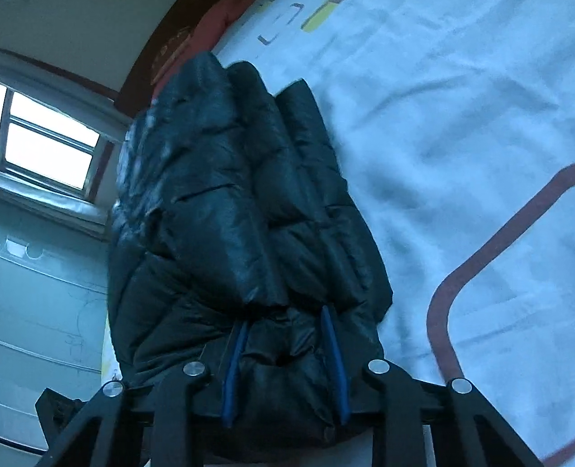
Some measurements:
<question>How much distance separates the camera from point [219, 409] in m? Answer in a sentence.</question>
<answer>The camera is 0.061m from point [219, 409].</answer>
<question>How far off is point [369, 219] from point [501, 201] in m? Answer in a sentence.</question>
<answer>It comes to 0.067m.</answer>
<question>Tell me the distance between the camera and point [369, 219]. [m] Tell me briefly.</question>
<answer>Approximately 0.137m.</answer>
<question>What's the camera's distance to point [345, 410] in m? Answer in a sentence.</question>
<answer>It's about 0.059m away.</answer>
